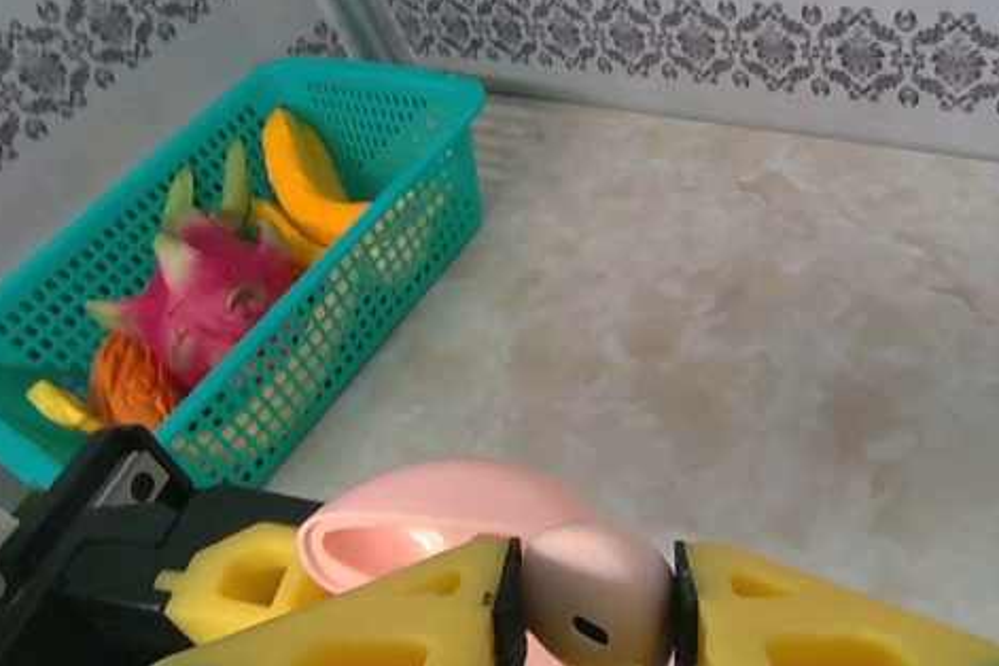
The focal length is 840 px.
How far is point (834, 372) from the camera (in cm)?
46.1
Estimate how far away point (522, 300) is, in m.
0.571
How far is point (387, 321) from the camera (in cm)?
57.5
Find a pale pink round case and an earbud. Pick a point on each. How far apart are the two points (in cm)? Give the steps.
Pale pink round case: pixel (423, 510), depth ≈ 11.6 cm
Earbud: pixel (599, 584), depth ≈ 8.3 cm
Difference in the image plane ≈ 2.4 cm
Depth difference = 11.6 - 8.3 = 3.3 cm
Total distance = √(difference in the image plane² + depth difference²) = √(2.4² + 3.3²) = 4.1 cm
